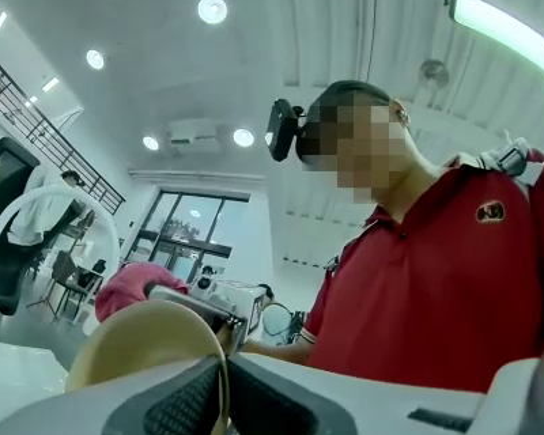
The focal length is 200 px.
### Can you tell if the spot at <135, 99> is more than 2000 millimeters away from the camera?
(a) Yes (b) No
a

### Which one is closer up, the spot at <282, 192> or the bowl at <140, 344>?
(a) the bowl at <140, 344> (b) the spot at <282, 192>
a

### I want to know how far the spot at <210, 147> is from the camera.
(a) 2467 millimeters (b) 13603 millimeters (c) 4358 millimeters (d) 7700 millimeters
c

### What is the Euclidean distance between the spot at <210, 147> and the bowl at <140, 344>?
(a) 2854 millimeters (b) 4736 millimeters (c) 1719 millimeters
b

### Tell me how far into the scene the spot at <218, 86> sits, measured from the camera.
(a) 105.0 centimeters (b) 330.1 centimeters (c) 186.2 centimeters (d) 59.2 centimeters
b

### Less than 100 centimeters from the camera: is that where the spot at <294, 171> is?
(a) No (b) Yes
a

